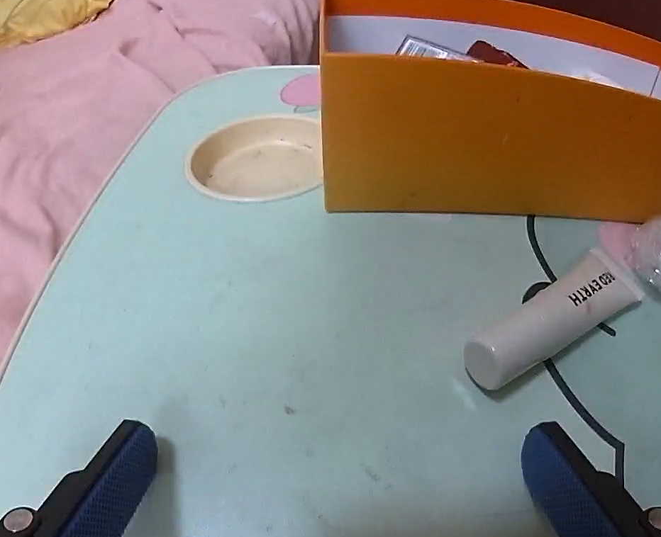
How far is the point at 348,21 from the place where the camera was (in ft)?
0.726

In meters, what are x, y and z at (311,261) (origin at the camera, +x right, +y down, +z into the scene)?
(-0.007, -0.002, 0.158)

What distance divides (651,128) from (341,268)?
0.450 feet

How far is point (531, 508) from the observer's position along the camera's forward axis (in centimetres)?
9.6

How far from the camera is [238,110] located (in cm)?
24.4

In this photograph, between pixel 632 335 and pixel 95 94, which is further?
pixel 95 94

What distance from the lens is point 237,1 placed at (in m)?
0.517

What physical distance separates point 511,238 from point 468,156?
39mm

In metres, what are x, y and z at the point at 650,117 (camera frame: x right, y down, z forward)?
(0.123, -0.061, 0.128)

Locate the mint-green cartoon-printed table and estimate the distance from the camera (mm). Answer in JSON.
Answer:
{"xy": [312, 324], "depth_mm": 140}

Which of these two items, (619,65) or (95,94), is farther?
(95,94)

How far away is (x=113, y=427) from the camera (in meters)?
0.114

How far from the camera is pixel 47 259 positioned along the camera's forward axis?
0.236m

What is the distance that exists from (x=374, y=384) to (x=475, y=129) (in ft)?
0.306

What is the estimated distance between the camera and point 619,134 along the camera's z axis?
13.6 centimetres

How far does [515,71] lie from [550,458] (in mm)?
116

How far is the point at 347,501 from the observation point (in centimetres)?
10.1
